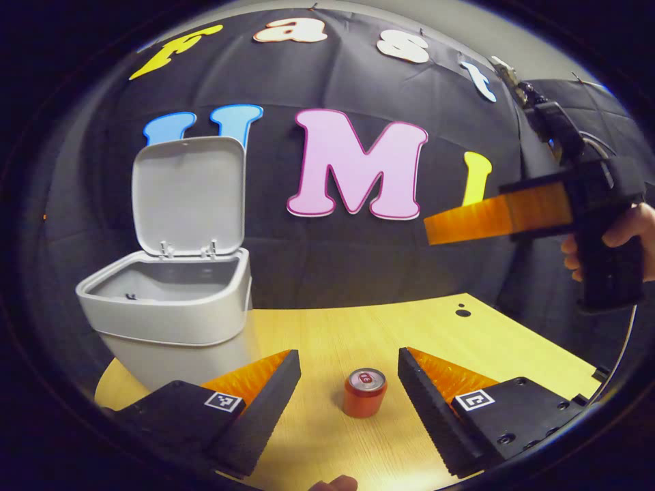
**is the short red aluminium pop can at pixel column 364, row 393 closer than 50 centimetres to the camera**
yes

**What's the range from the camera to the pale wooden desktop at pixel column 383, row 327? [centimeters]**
56.8 centimetres

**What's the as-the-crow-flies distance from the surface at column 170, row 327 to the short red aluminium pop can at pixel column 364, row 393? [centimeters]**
24.8 centimetres

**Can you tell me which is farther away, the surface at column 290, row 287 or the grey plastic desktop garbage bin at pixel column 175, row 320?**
the surface at column 290, row 287

